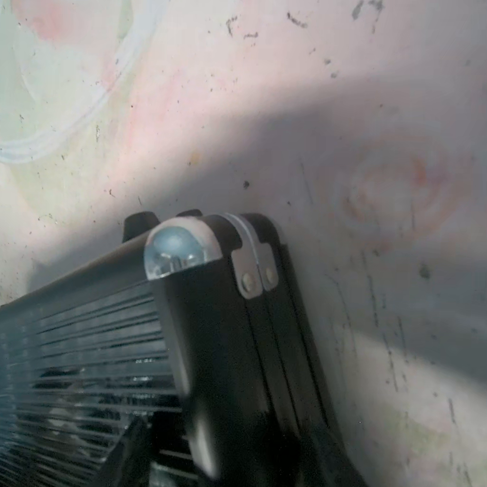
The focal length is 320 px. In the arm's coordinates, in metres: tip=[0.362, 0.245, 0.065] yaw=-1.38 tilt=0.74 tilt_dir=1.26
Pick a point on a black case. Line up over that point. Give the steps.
Black case: at (173, 330)
Going straight down, the gripper lands at: (215, 426)
Gap right in the image ~ -0.001 m
Gap up in the image ~ 0.032 m
Image right, in the arm's axes = (cos(yaw), sin(yaw)) = (cos(-1.38), sin(-1.38)) = (0.190, -0.982)
Image up, in the arm's axes = (-sin(yaw), cos(yaw)) = (0.982, 0.190)
Move = gap right * image right + gap up * image up = -0.001 * (0.190, -0.982) + 0.032 * (0.982, 0.190) = (0.031, 0.007) m
New position = tip + move = (0.362, 0.245) + (0.031, 0.007) = (0.393, 0.252) m
Length of the move = sqrt(0.031**2 + 0.007**2) = 0.032 m
Lined up before moving (within 0.02 m)? 0.032 >= 0.02, so no
